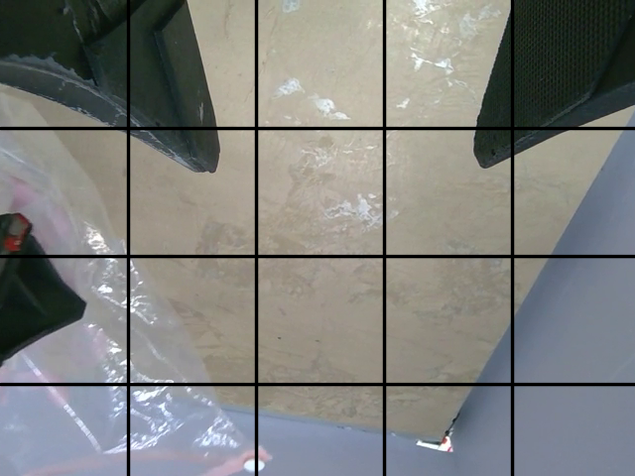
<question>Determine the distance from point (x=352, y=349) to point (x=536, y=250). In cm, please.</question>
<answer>25.4 centimeters</answer>
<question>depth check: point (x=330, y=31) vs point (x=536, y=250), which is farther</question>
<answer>Point (x=536, y=250)</answer>
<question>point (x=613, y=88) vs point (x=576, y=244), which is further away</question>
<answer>Point (x=576, y=244)</answer>
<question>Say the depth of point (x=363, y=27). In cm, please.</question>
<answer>36.8 centimeters</answer>
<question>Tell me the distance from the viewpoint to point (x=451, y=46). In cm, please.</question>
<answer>37.6 centimeters</answer>
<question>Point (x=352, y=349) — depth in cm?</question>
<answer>55.9 centimeters</answer>
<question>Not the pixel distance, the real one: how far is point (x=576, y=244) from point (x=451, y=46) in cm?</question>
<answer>26.7 centimeters</answer>
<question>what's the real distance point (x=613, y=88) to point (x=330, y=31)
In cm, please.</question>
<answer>33.8 centimeters</answer>
